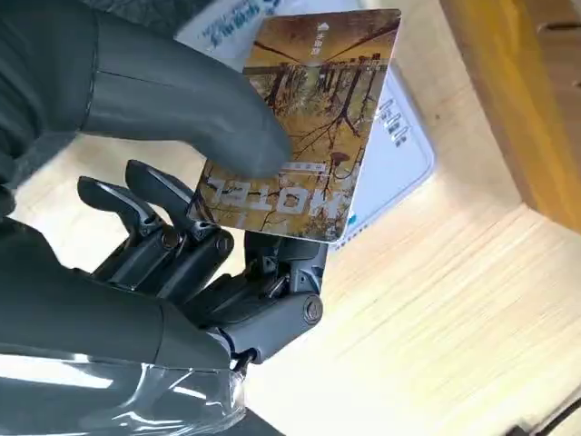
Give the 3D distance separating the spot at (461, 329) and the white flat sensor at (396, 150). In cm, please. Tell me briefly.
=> Roughly 17.1 centimetres.
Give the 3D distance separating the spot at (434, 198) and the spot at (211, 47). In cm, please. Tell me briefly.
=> Roughly 15.7 centimetres.
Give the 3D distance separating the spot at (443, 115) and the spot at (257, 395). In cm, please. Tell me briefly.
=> Roughly 21.7 centimetres.
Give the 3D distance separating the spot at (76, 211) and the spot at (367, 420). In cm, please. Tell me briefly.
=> Roughly 26.2 centimetres.
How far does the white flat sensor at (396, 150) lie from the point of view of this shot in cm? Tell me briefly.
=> Close to 19.8 centimetres.
